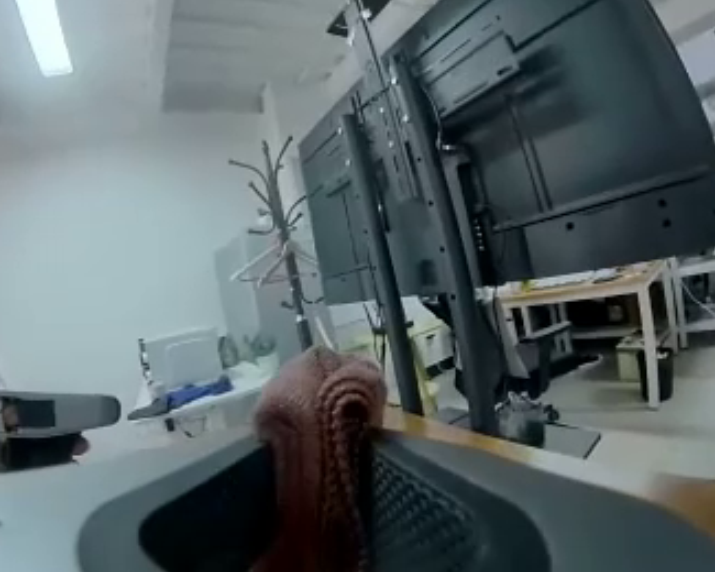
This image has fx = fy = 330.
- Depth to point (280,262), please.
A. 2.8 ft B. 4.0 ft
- B
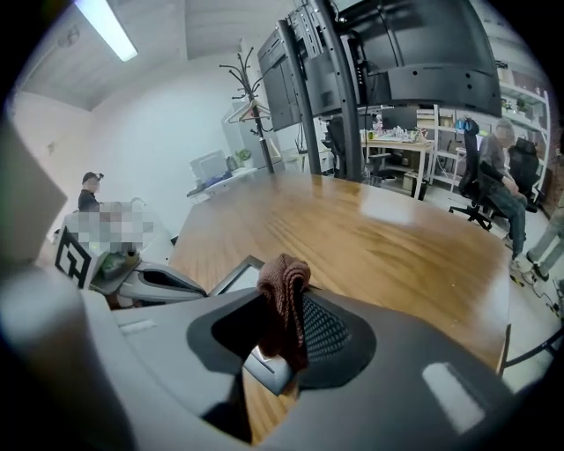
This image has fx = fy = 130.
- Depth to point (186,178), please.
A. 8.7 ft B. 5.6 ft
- B
